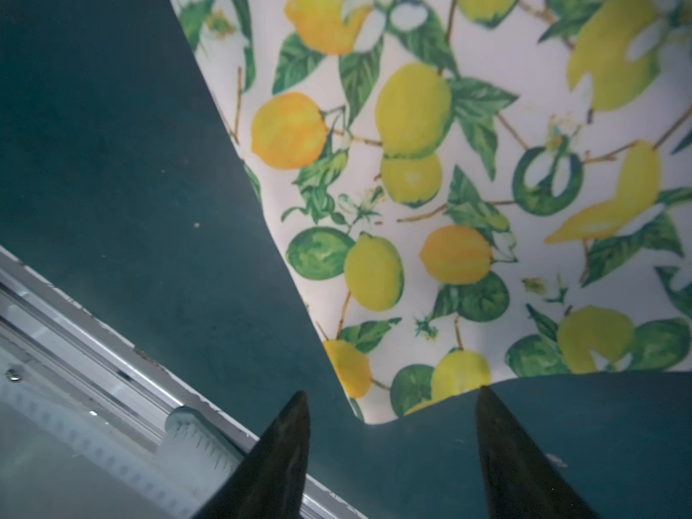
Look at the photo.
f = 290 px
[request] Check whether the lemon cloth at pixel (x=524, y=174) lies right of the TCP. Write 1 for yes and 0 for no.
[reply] 1
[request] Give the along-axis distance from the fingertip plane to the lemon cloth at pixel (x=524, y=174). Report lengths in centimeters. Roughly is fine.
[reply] 3
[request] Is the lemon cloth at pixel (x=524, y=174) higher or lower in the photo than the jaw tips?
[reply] higher
